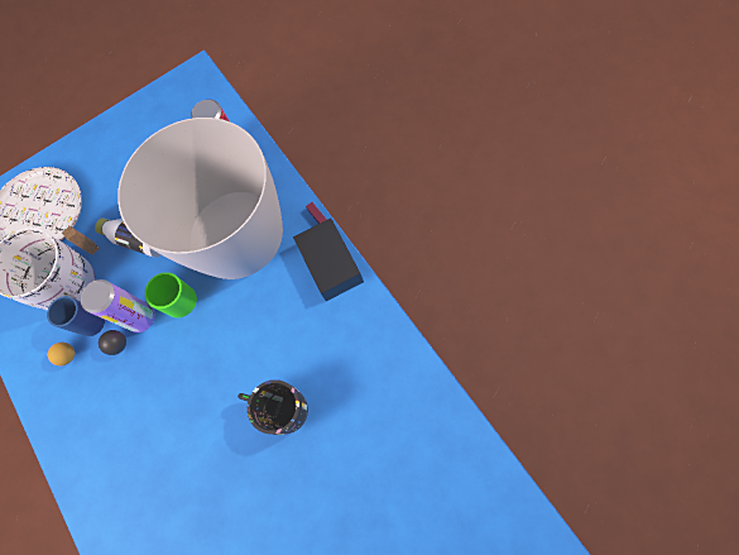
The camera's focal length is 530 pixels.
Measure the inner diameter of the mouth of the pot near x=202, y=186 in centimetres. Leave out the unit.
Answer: 22
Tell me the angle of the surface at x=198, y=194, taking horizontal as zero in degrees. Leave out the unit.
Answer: 79
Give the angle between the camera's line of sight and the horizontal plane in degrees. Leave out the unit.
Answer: 70
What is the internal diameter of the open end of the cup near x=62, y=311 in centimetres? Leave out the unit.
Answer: 5
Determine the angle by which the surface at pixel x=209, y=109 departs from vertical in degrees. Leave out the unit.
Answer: 89
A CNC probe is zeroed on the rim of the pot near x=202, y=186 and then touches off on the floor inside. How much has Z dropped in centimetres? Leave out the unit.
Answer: 19
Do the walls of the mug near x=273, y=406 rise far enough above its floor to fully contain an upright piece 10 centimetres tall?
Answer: Nope.
